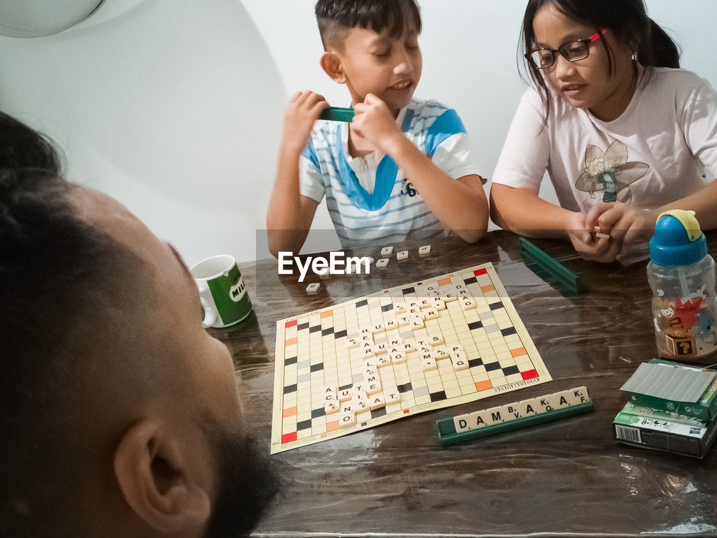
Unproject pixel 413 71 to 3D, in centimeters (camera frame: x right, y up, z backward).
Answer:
(11, 40, -128)

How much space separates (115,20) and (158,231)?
1.54 feet

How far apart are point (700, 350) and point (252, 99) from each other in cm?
100

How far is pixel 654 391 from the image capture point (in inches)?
25.0

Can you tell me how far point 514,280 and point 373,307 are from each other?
0.76 ft

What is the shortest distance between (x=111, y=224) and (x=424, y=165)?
92 centimetres

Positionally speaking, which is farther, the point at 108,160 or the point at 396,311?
the point at 108,160

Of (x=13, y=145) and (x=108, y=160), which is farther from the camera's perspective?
(x=108, y=160)

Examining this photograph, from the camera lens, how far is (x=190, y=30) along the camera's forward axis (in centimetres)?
134

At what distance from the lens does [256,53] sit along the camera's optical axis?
4.34 ft

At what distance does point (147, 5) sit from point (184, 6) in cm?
8

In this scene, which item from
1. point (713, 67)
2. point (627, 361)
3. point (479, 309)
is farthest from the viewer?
point (713, 67)

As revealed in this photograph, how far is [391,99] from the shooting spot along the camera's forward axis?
1306 millimetres

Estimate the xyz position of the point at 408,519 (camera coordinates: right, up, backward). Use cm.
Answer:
(5, -25, -63)

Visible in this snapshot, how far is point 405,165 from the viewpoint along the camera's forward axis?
1.30m

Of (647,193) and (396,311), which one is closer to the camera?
(396,311)

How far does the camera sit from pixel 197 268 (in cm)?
115

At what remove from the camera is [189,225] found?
1.50m

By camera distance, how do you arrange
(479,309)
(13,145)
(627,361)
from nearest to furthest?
(13,145) < (627,361) < (479,309)

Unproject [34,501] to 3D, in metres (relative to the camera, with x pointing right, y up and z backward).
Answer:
(-0.18, -0.13, -0.37)

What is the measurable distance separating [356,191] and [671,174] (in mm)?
639

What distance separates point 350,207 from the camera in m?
1.40

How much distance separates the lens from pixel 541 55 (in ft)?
3.93
